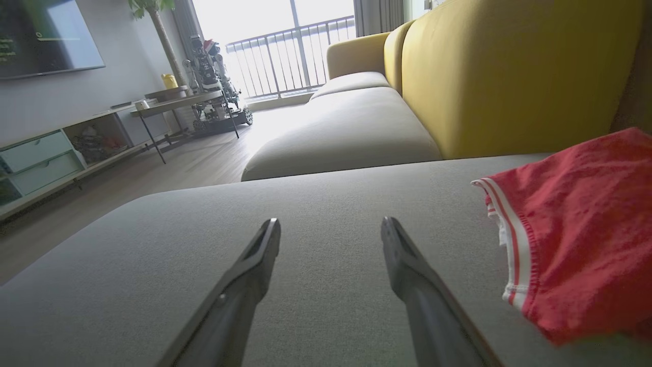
* **the surface at <144, 168> distance from lens (feet):** 7.1
* **more distant of the surface at <543, 283> / the surface at <443, 195>:** surface at <443, 195>
* **nearer to lens (the surface at <241, 106> / the surface at <88, 92>):** surface at <88, 92>
* **the surface at <137, 177> camera depth (feet):** 6.5
* **the surface at <589, 116> camera distance (feet):** 1.5
